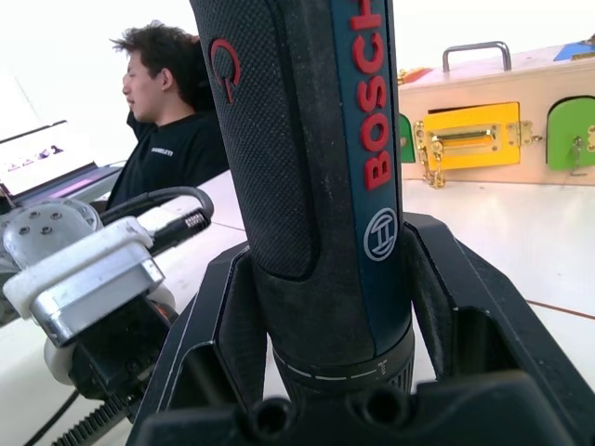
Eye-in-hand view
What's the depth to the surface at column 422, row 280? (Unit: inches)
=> 2.8 inches
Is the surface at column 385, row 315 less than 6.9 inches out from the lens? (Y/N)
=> Y
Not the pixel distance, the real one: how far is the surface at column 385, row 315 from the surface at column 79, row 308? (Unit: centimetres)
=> 10.2 centimetres
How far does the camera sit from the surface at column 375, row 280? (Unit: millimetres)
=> 73 millimetres
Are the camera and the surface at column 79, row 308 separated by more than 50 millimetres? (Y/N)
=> Y
